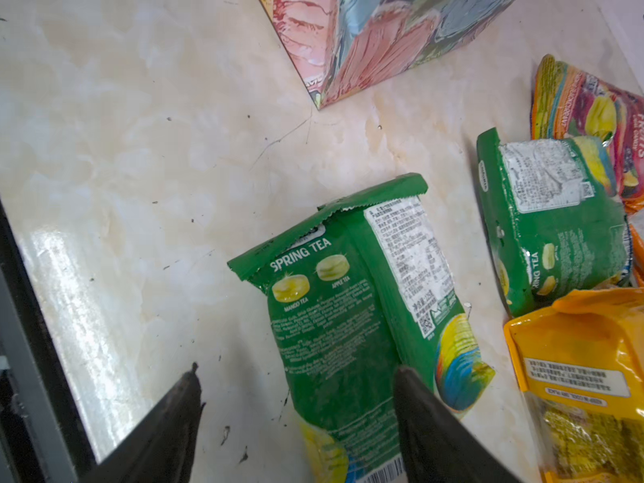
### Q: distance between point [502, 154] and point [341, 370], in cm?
19.5 centimeters.

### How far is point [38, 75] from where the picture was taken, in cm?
12.4 centimeters.

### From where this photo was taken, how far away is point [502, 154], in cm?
22.0 centimeters.

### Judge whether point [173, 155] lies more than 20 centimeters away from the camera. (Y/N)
N.

